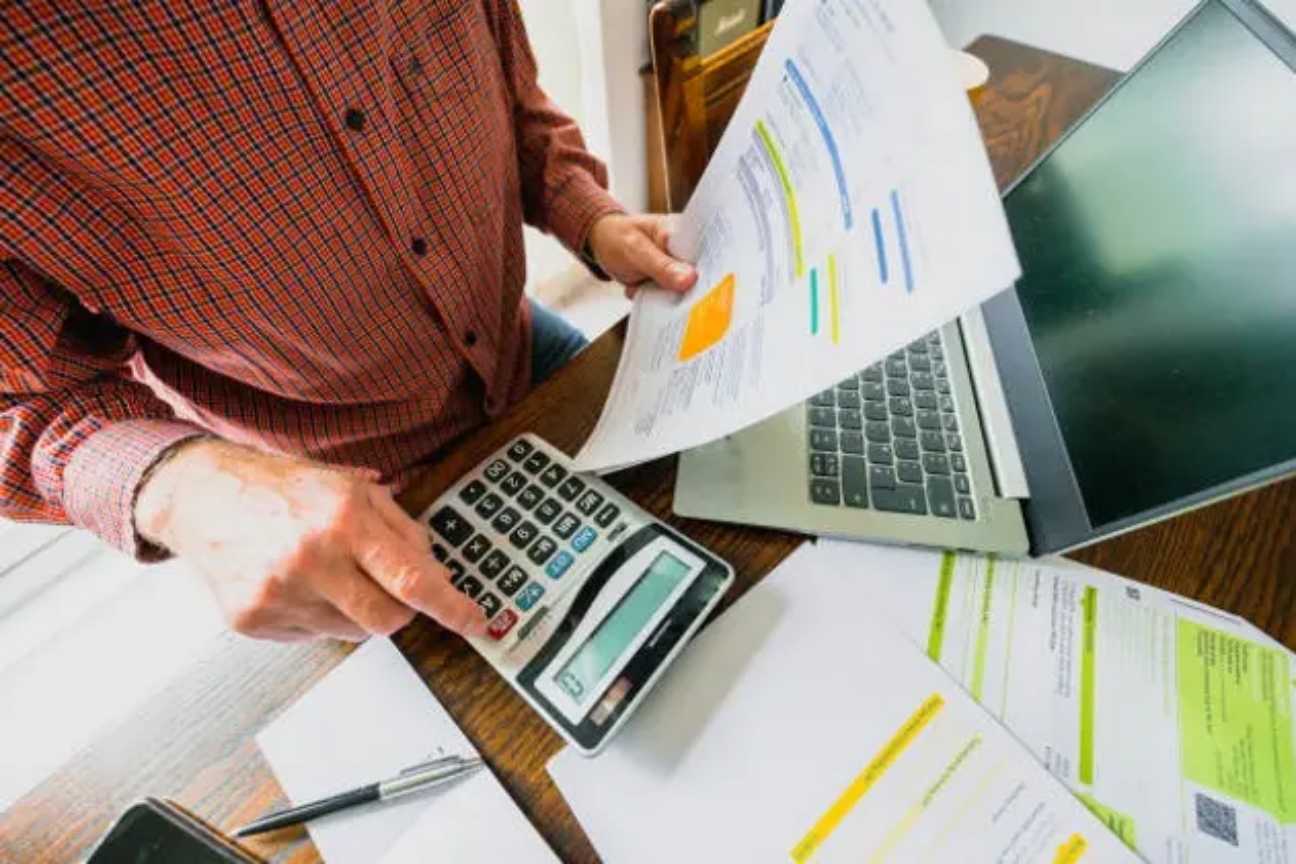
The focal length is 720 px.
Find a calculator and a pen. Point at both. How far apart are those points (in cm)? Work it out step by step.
Calculator: at (569, 583), depth ≈ 42.8 cm
Pen: at (368, 793), depth ≈ 37.9 cm
Gap across the image ≈ 14.1 cm
Depth gap = 42.8 - 37.9 = 4.9 cm
Straight-line distance = √(gap across the image² + depth gap²) = √(14.1² + 4.9²) = 14.9 cm
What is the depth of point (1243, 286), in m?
0.394
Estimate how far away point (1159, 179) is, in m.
0.454
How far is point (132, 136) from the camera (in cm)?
38.2
